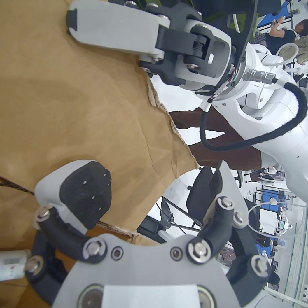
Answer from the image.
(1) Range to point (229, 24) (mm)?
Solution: About 143 millimetres
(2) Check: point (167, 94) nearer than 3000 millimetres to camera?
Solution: Yes
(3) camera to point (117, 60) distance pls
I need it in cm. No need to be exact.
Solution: About 10 centimetres
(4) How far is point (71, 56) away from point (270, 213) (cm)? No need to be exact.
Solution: About 665 centimetres
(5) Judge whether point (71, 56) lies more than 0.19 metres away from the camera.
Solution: No
